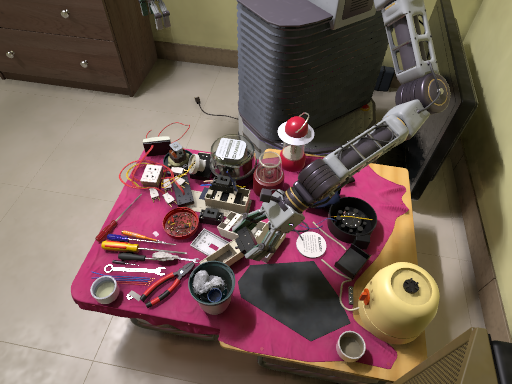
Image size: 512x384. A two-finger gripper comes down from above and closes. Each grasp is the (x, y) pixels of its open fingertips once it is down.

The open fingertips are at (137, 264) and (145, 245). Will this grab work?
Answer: Yes

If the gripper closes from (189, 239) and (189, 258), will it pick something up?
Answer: No

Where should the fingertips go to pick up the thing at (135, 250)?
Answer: [[142, 264], [145, 244]]

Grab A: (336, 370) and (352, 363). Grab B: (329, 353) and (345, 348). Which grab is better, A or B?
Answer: B

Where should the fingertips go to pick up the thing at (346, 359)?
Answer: [[337, 366], [348, 350]]

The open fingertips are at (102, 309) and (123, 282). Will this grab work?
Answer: Yes

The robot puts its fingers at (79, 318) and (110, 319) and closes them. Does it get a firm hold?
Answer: No

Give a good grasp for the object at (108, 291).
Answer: [[92, 303], [122, 282]]

